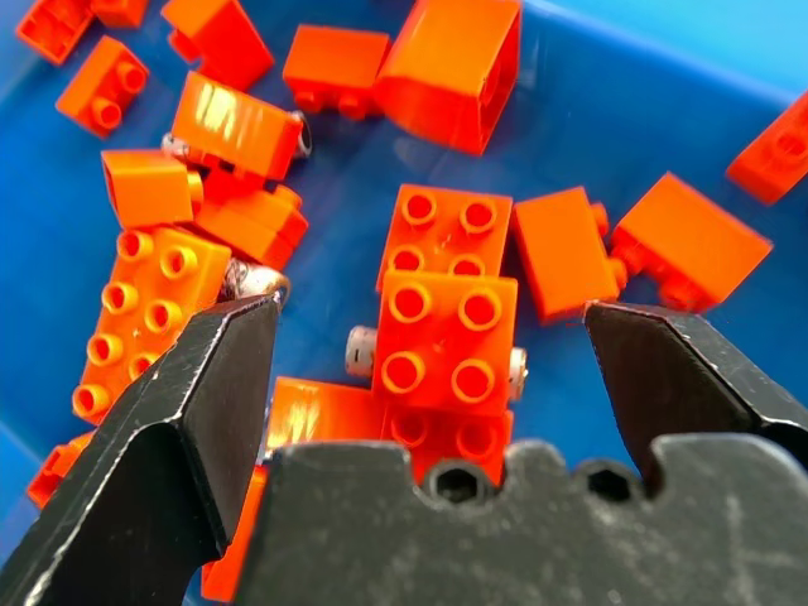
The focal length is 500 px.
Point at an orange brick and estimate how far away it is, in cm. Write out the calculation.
Location: (445, 230)
Edges: (387, 236), (503, 250)
Apparent size = sqrt((503 - 387)^2 + (250 - 236)^2) = 117 px
True size ≈ 3.0 cm
Distance = focal length * true size / apparent size = 500 * 3.0 / 117 = 12.8 cm
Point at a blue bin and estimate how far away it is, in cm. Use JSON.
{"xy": [638, 89], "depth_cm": 14.5}
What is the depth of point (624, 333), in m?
0.088
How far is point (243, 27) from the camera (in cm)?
16.2
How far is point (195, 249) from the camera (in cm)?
13.9
